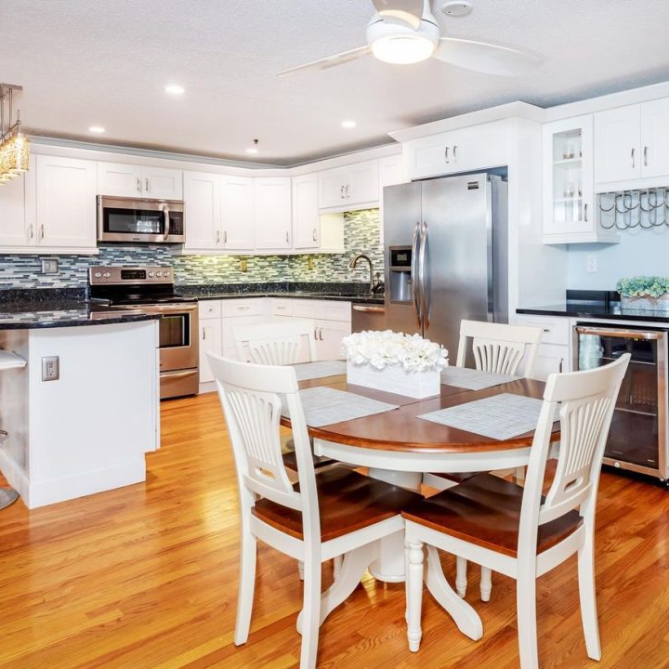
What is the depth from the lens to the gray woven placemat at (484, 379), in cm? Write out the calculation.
Opposite edges: (442, 370), (514, 380)
Real span across the line of sight ≈ 29.0 cm
Apparent span = √((514 − 442)² + (380 − 370)²) = 73 px
Focal length ≈ 630 px
Distance = focal length × real span ÷ apparent span = 630 × 29.0 ÷ 73 = 250.3 cm
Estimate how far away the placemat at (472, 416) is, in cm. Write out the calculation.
Opposite edges: (419, 417), (542, 401)
Real span across the line of sight ≈ 38.2 cm
Apparent span = √((542 − 419)² + (417 − 401)²) = 124 px
Distance = focal length × real span ÷ apparent span = 630 × 38.2 ÷ 124 = 194.1 cm
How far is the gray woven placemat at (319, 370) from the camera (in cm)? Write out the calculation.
Opposite edges: (296, 372), (346, 366)
Real span across the line of sight ≈ 22.0 cm
Apparent span = √((346 − 296)² + (372 − 366)²) = 50 px
Distance = focal length × real span ÷ apparent span = 630 × 22.0 ÷ 50 = 277.2 cm
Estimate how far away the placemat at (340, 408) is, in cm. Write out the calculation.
Opposite edges: (282, 415), (396, 405)
Real span across the line of sight ≈ 37.8 cm
Apparent span = √((396 − 282)² + (415 − 405)²) = 114 px
Distance = focal length × real span ÷ apparent span = 630 × 37.8 ÷ 114 = 208.9 cm
